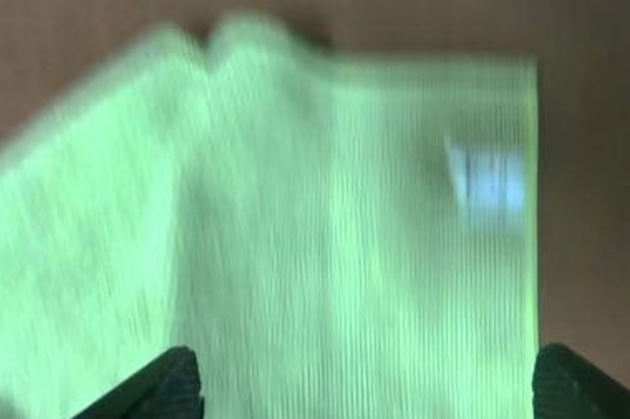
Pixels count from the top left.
Give the horizontal offset in the image from the fingertips to the green cloth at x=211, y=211. Use centimetres. Answer: Left 5.7 centimeters.
how far do I still have to push forward to be even with the green cloth
Use centimetres. Answer: Approximately 11.1 centimeters.
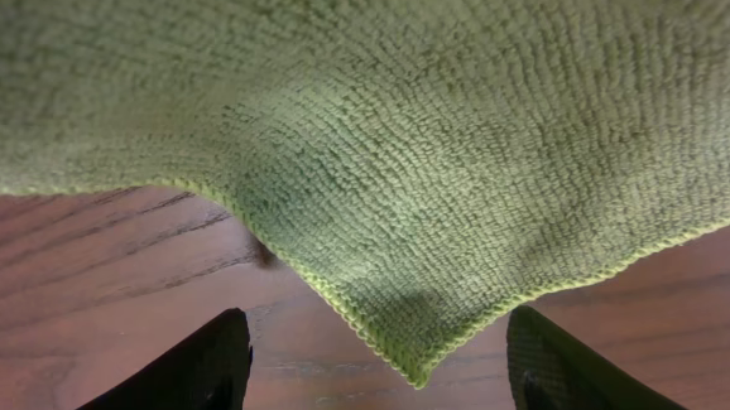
Give the horizontal offset in the image from the fingertips to the green cloth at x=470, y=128. Use centimetres. Answer: Right 1.7 centimeters.
